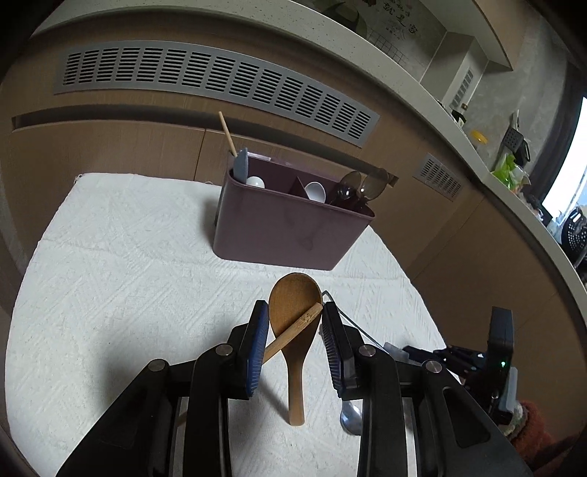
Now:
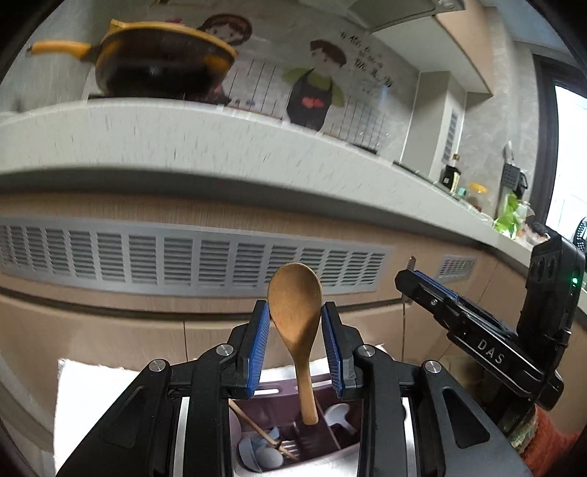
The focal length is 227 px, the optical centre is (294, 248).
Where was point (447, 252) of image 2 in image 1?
[432, 152]
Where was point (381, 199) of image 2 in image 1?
[368, 66]
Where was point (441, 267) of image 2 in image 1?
[424, 166]
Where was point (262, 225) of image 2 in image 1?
[282, 61]
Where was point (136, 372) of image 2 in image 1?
[147, 176]
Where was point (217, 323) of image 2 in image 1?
[231, 131]
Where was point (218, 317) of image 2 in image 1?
[233, 127]
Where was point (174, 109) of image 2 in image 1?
out of view
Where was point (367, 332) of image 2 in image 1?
hidden
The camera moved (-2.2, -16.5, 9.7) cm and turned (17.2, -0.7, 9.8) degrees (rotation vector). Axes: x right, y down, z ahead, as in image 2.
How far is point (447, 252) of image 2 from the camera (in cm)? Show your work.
In image 1: (432, 152)
Lens distortion: too large to triangulate
Depth ≈ 42.7 cm
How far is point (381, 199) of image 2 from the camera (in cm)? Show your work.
In image 1: (368, 66)
Lens distortion: too large to triangulate
Depth ≈ 24.4 cm
